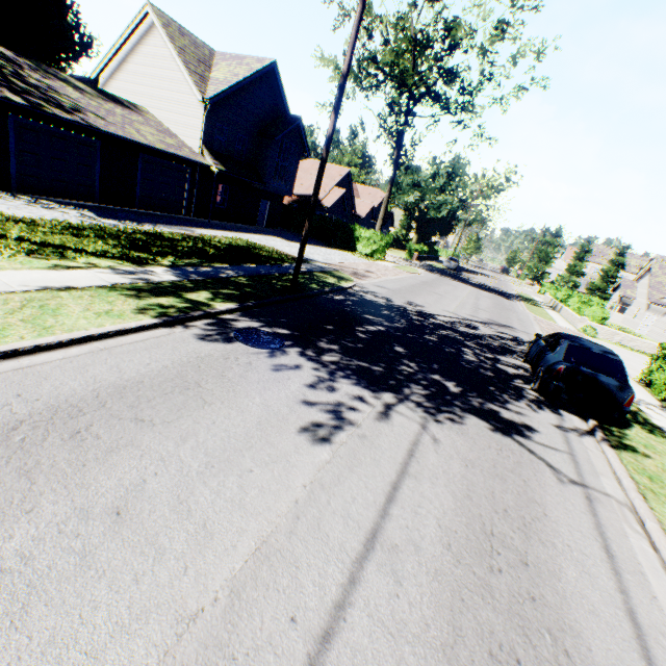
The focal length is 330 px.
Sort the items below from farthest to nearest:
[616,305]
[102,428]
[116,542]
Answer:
[616,305], [102,428], [116,542]

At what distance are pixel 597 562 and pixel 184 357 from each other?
21.7ft

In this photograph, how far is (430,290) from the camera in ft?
71.4

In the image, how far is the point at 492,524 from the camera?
4.21 meters

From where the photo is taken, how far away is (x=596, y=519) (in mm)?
4898

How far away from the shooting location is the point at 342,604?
287 cm

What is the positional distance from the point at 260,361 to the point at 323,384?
4.27 ft

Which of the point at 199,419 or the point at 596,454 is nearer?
the point at 199,419

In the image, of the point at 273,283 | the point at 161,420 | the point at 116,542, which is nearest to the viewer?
the point at 116,542

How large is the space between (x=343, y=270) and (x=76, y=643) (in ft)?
60.0

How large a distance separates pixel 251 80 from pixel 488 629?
2852 cm

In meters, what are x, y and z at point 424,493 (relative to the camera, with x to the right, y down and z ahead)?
(1.20, 2.11, 4.38)

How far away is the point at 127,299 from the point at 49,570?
19.0 feet

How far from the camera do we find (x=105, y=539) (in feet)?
9.25

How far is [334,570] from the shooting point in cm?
312

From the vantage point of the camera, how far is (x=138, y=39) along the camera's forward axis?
21391 mm

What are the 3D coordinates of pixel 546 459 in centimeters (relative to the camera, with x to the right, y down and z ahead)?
(391, 231, 609)

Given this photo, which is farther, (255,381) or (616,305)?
(616,305)

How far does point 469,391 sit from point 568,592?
4.65 meters

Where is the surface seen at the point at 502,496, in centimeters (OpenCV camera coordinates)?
(242, 235, 477)

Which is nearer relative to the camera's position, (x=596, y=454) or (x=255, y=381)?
(x=255, y=381)

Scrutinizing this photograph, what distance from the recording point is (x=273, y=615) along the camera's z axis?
104 inches

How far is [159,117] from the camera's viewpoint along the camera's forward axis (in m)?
21.9
